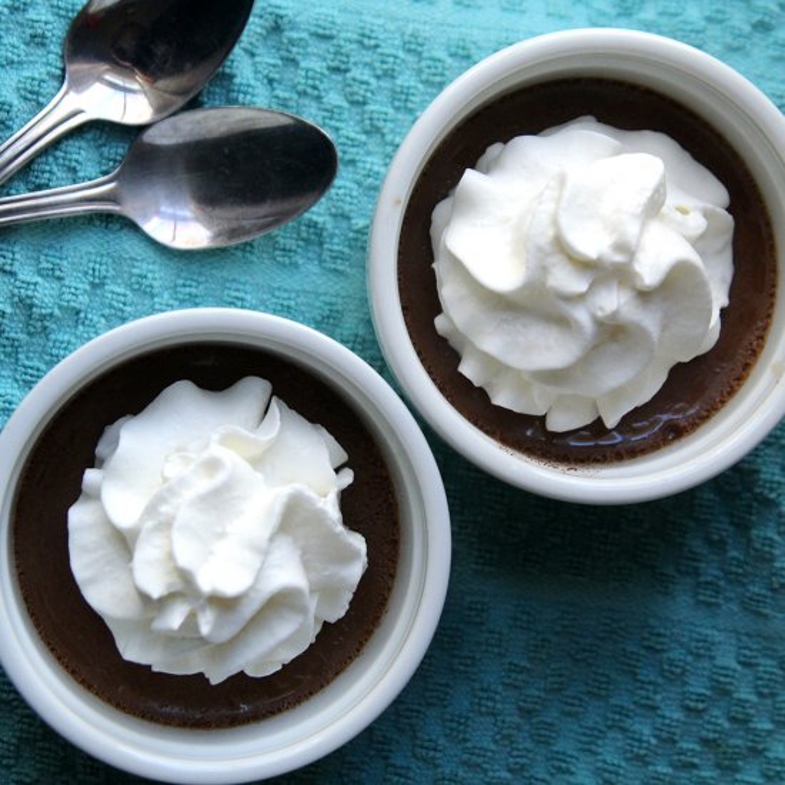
1. Depth reading at the whipped cream swirl near column 583, row 269? [m]
Around 0.322 m.
2. What's the actual width across the whipped cream swirl near column 583, row 269? [m]
Around 0.057 m.
